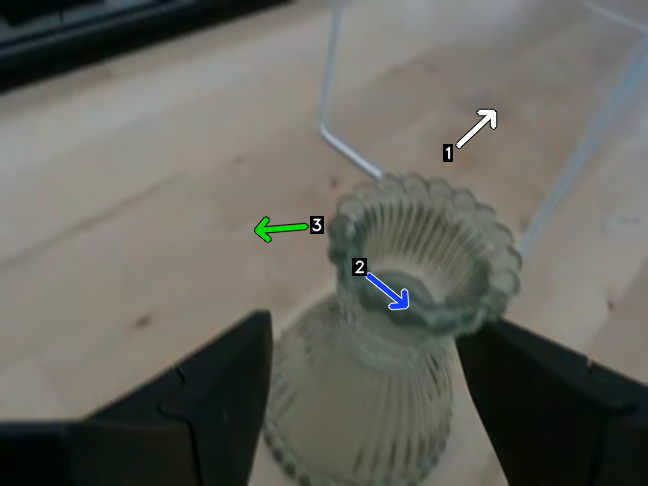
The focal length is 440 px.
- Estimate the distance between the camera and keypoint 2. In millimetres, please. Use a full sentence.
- By my estimate, keypoint 2 is 76 mm from the camera.
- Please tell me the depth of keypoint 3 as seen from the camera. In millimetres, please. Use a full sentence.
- Measured from the camera, keypoint 3 is 196 mm away.
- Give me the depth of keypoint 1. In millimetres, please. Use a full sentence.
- From the lens, keypoint 1 is about 273 mm away.
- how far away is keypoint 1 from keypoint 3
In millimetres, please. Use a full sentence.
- The actual distance between keypoint 3 and keypoint 1 is close to 174 mm.
